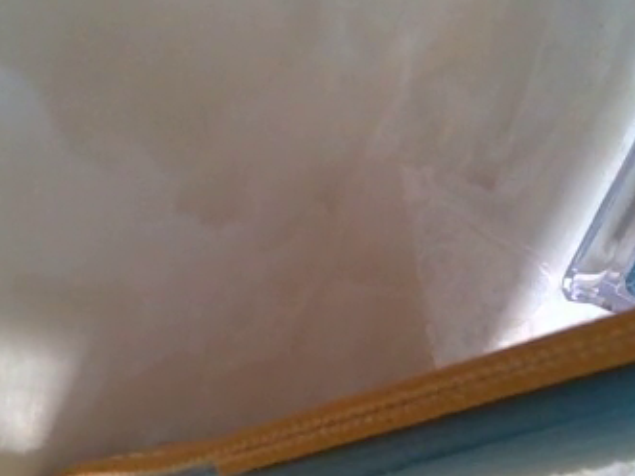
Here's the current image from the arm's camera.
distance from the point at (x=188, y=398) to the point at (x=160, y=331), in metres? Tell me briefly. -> Around 0.013 m.
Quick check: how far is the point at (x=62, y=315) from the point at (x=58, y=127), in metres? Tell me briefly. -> Close to 0.018 m.
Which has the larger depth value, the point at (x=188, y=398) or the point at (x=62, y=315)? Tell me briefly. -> the point at (x=188, y=398)
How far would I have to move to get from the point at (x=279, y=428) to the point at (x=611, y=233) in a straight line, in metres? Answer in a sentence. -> I'd say 0.110 m.
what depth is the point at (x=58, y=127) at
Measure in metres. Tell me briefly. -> Close to 0.059 m.
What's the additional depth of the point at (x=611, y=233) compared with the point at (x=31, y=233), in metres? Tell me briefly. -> About 0.107 m further away.
